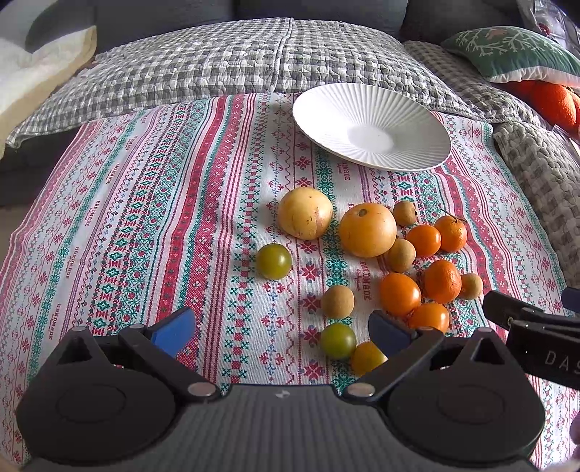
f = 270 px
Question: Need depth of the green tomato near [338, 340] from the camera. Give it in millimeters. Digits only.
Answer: 181

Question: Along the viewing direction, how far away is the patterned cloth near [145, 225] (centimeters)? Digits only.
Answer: 26.1

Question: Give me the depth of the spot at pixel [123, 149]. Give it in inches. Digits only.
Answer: 13.4

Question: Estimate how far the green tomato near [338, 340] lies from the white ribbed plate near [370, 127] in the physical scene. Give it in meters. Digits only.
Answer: 0.300

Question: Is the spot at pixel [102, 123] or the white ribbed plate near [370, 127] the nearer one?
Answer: white ribbed plate near [370, 127]

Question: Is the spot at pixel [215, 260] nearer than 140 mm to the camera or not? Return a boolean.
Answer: False

